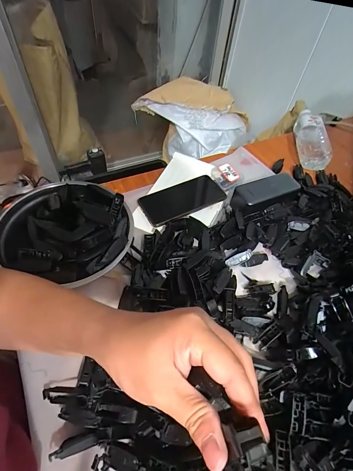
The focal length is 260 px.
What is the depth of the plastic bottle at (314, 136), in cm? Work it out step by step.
Edge pixels: (306, 109), (319, 170)
Physical size ≈ 15.6 cm
Size in pixels = √((319 - 306)² + (170 - 109)²) = 62 px
Depth = focal length · physical size / size in pixels = 260 · 15.6 / 62 = 65.4 cm
